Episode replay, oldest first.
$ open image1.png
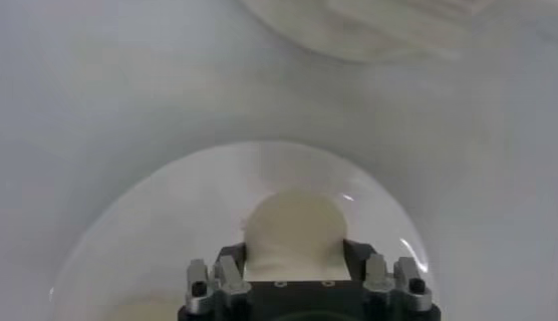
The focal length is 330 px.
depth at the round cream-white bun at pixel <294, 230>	22.5 centimetres.
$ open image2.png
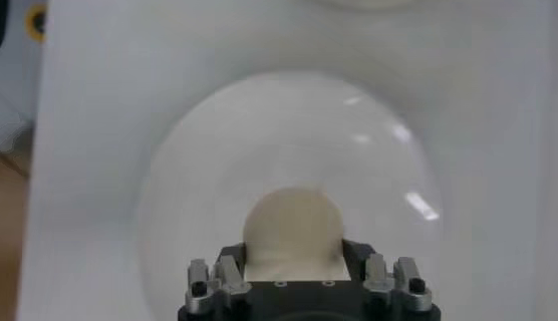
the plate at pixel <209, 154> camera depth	31.3 centimetres.
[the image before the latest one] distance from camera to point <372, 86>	30.9 centimetres.
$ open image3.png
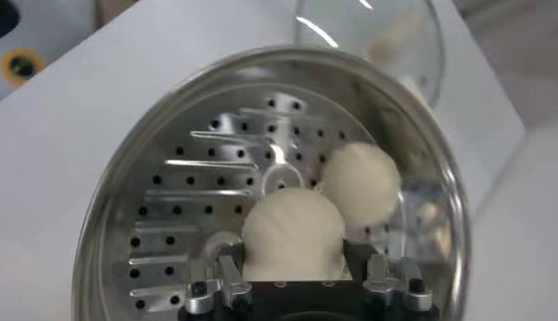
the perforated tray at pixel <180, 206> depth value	25.6 centimetres.
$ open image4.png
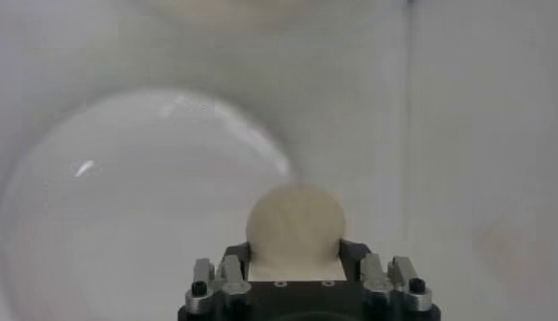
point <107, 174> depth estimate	34.5 centimetres.
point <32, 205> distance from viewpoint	31.0 centimetres.
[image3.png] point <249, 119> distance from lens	28.5 centimetres.
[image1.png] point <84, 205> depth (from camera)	24.1 centimetres.
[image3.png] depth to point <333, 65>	23.9 centimetres.
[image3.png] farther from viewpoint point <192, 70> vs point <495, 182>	Point <495, 182>.
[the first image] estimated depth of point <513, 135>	34.8 centimetres.
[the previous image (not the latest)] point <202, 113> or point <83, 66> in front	Point <202, 113>.
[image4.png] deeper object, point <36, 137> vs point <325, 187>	Point <325, 187>.
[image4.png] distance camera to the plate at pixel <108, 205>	34.6 centimetres.
